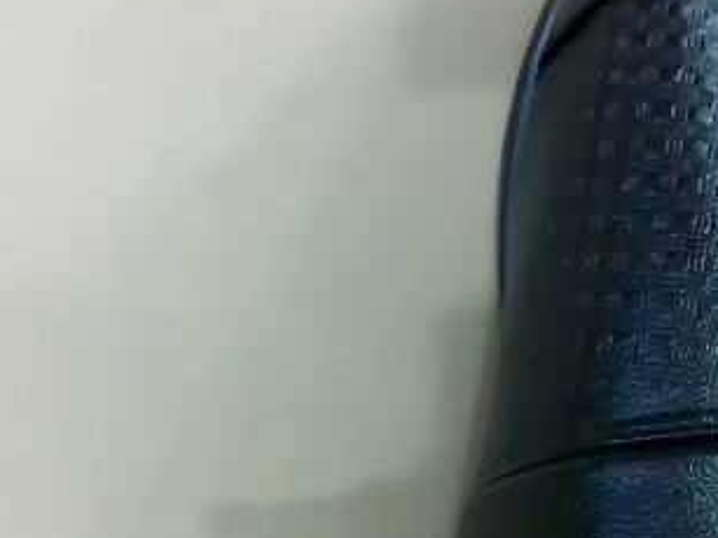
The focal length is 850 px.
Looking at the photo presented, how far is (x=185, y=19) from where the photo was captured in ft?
0.527

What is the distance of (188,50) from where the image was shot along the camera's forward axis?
0.531 ft

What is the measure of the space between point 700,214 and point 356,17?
0.264 ft

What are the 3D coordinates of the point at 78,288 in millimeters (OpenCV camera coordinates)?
(-58, 3, 170)

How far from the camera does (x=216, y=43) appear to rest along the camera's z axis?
162 mm

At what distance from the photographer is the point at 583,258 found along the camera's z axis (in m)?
0.122

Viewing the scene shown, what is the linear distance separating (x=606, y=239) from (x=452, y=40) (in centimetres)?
6.2

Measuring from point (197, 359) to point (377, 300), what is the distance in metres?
0.039

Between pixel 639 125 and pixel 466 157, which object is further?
pixel 466 157

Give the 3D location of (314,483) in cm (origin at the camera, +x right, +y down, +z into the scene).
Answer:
(-1.0, 4.6, 17.9)

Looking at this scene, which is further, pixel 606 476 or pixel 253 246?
pixel 253 246

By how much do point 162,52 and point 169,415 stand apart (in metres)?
0.075

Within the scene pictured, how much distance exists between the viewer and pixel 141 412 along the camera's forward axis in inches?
6.91

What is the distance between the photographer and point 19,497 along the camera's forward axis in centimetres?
17.8

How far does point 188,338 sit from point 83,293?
0.079 feet

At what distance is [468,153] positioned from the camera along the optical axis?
0.548ft

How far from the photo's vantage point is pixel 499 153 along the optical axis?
0.548 feet

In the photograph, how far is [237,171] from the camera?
0.547 ft

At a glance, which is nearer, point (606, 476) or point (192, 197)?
point (606, 476)

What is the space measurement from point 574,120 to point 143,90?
0.083 meters

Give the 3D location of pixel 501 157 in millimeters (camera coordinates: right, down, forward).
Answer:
(28, -22, 167)
